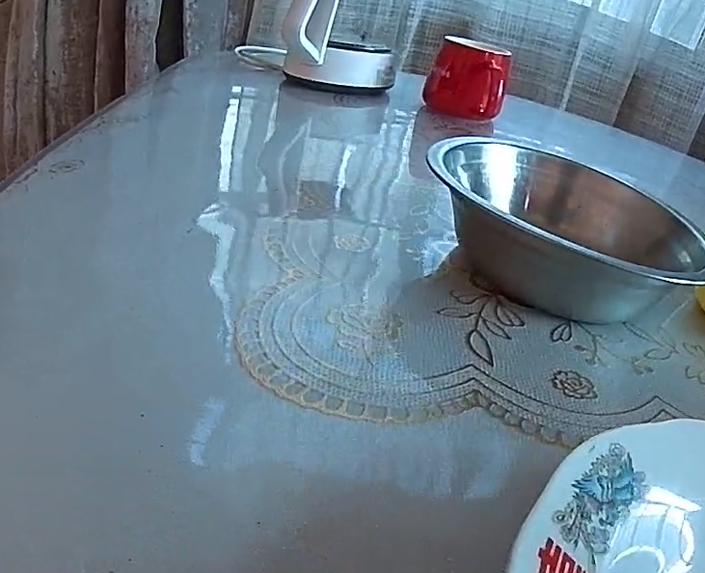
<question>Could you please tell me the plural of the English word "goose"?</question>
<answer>Geese</answer>
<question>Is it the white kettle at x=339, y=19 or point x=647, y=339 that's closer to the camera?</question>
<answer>Point x=647, y=339.</answer>
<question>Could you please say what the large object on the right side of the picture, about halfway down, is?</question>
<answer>It is a shiny metal bowl.</answer>
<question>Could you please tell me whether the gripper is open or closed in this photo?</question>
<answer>No gripper is visible in the photo, so I can't tell whether it is open or closed.</answer>
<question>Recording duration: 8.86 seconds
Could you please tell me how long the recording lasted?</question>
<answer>8.86 seconds</answer>
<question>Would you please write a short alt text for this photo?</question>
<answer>A glossy table with a lace-like pattern holds a few pieces of kitchenware in front of sheer curtains.</answer>
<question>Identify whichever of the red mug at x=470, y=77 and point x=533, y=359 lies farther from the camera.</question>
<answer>The red mug at x=470, y=77.</answer>
